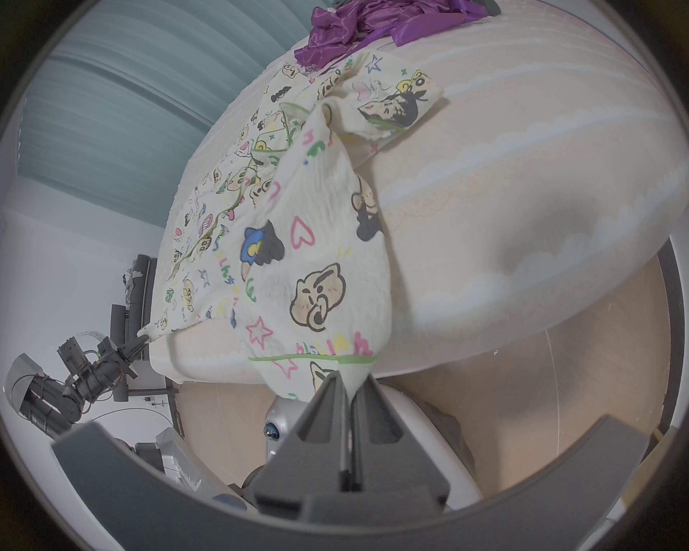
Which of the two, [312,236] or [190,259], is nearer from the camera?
[312,236]

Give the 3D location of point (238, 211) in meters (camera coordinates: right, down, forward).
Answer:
(-0.134, -0.081, 0.211)

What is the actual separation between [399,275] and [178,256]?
0.553 metres

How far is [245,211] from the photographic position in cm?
19.8

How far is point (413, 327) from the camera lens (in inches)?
3.83

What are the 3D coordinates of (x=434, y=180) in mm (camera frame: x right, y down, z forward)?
(56, -58, 99)

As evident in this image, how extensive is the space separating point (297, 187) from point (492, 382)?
56.6cm

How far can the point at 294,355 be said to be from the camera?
0.374ft

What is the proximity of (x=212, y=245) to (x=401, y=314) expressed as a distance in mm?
270

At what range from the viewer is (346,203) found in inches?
4.26

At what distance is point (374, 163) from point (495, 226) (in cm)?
9.1

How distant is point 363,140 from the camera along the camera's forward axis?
0.124m

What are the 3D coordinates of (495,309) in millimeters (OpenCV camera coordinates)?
(77, 17, 78)

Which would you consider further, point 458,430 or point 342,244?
point 458,430

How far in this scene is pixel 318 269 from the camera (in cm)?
11.3

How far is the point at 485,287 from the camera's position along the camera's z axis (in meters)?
0.080

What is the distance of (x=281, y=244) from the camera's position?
5.16 inches

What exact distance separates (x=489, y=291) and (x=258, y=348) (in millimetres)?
157

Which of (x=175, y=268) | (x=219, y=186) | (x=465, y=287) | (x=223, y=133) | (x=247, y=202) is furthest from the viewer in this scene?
(x=223, y=133)

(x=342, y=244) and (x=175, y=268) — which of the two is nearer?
(x=342, y=244)

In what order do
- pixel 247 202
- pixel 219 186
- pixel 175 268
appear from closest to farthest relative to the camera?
pixel 247 202 → pixel 219 186 → pixel 175 268

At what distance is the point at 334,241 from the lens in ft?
0.365

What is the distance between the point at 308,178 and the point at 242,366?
0.610ft
